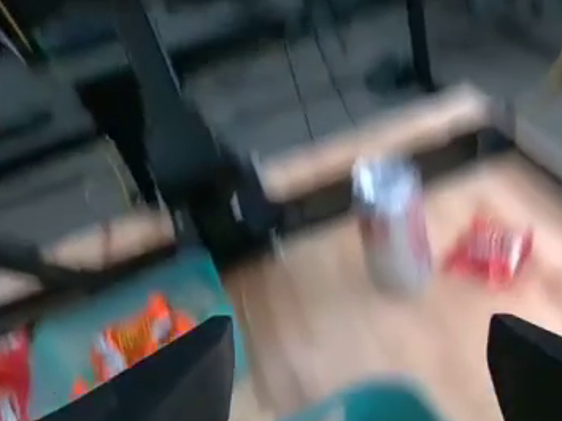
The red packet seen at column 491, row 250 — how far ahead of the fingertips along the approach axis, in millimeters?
393 millimeters
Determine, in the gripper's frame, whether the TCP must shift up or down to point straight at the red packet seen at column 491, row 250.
down
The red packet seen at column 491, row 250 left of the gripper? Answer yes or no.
no
